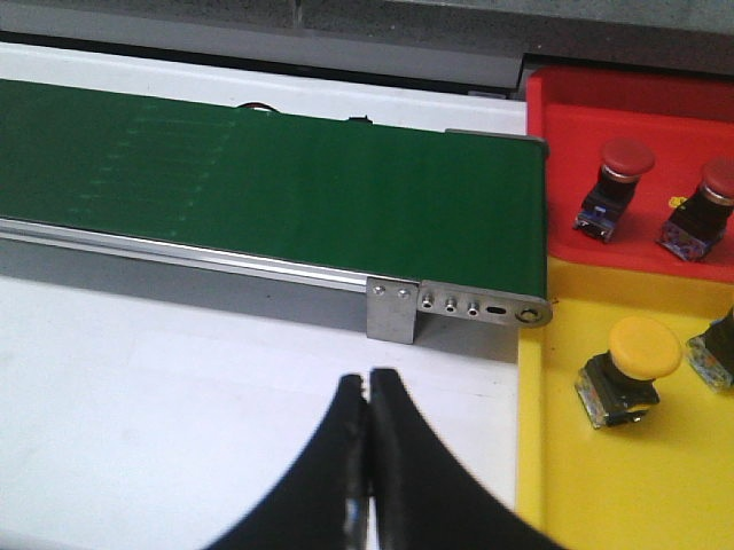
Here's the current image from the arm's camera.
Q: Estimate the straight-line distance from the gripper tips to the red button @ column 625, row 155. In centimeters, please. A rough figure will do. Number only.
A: 36
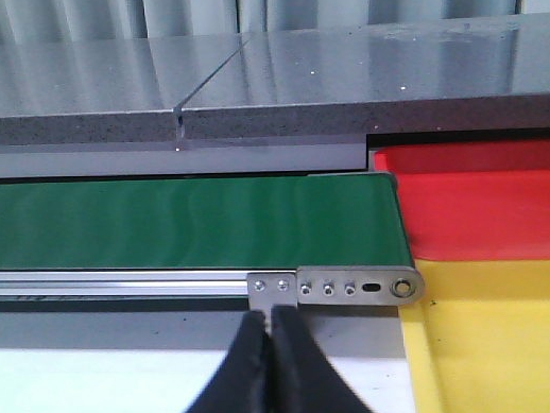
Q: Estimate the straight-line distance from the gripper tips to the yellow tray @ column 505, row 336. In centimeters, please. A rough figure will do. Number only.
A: 30
